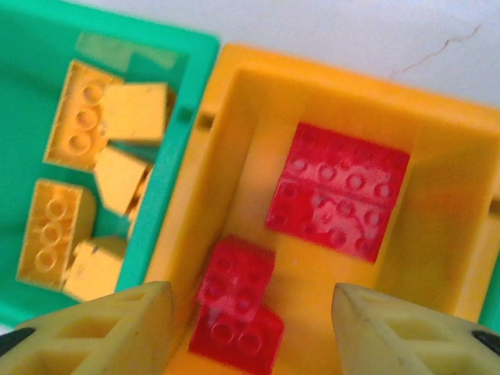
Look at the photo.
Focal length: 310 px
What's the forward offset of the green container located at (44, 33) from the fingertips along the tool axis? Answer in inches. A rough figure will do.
4
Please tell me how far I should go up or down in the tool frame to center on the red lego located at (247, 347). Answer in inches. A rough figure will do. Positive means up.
-3
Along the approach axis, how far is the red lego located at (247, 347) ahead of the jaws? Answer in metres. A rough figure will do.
0.04
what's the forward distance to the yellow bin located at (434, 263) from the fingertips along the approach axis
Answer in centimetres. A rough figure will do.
3
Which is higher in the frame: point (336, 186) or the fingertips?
point (336, 186)
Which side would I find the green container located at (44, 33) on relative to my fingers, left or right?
left
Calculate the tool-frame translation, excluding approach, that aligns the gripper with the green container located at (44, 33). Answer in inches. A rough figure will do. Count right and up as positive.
(-4, 3)
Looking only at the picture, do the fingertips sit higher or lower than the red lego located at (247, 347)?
higher
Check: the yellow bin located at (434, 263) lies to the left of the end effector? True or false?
false
